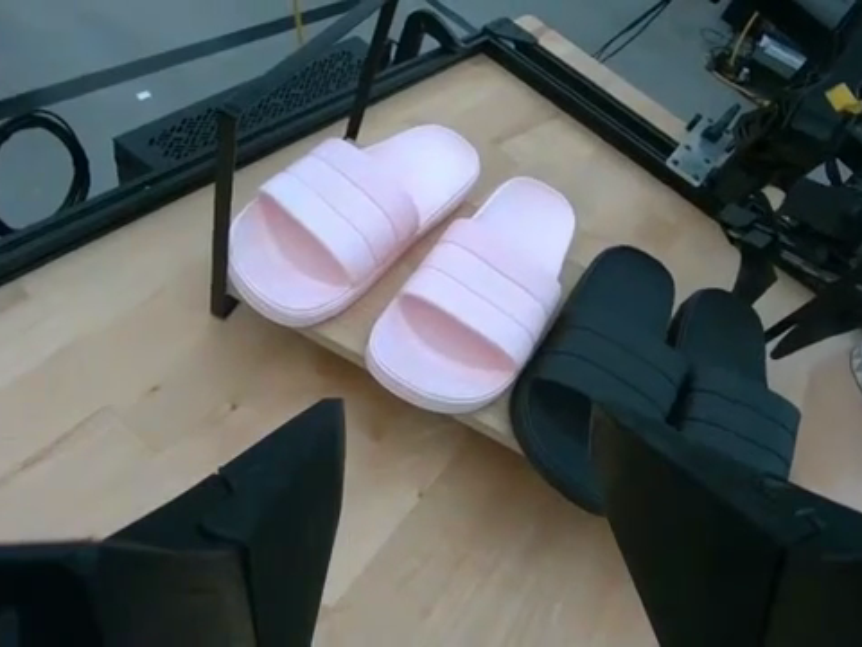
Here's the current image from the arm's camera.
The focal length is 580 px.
what's the forward distance to the black slide at (x=604, y=360) from the fingertips along the tool axis
About 24.7 centimetres
From the wrist camera view, how far is the pink slide at (x=340, y=212) from the fingertips?
About 29.3 centimetres
Tell me which way, left or right, the TCP should go for the black slide at (x=604, y=360).
Right
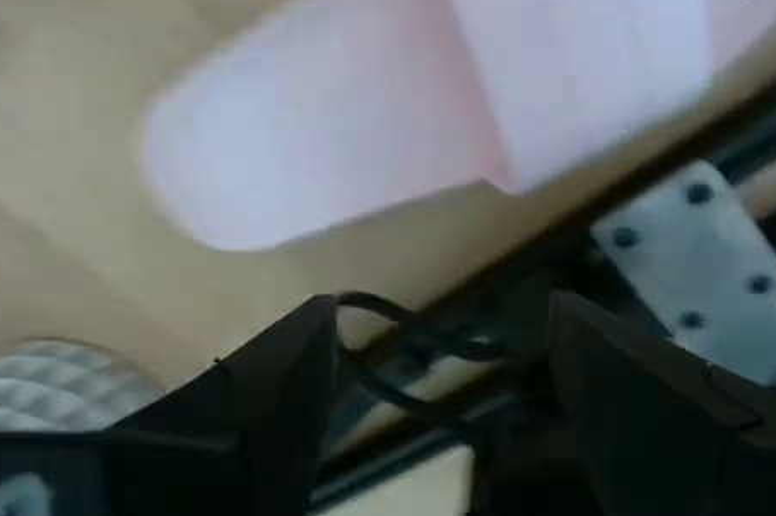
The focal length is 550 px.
what's the forward distance to the pink slide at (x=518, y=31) from the fingertips along the tool axis
About 7.2 centimetres
Tell me which way, left or right, the TCP should go for the pink slide.
Right
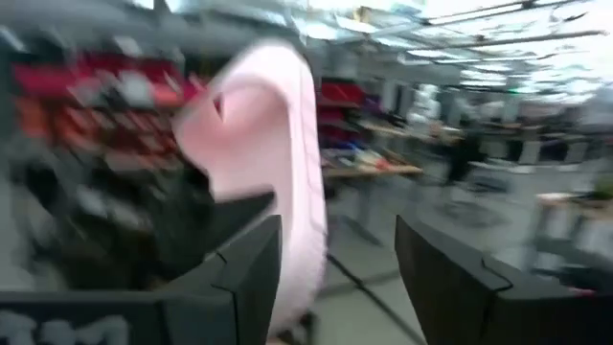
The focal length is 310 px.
what's the forward distance to the pink slide from the fingertips along the tool axis
About 12.3 centimetres
Tell me which way, left or right, the TCP should go for the pink slide.
Left
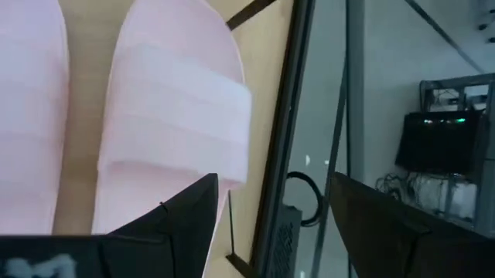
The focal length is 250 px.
what's the forward distance to the pink slide at (x=33, y=35) from the fingertips along the tool axis
About 5.4 centimetres
Tell me which way, left or right, the TCP should go for the pink slide at (x=33, y=35).
Left
